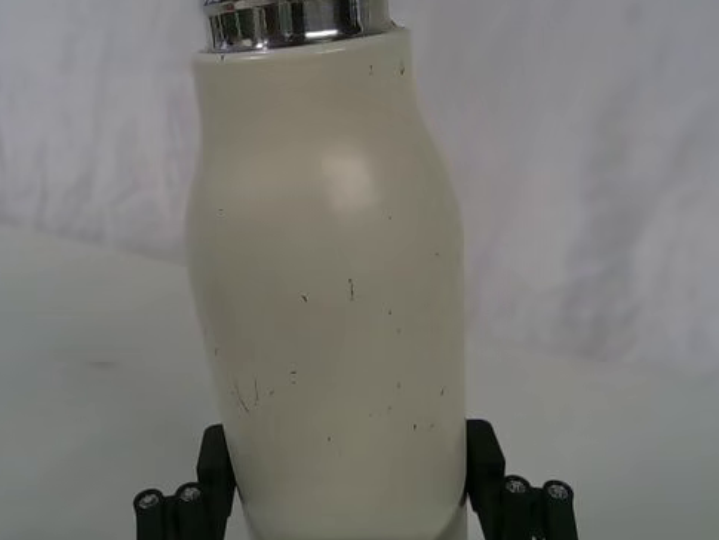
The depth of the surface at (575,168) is 501 mm.
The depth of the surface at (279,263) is 117 mm.
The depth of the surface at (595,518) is 324 mm.
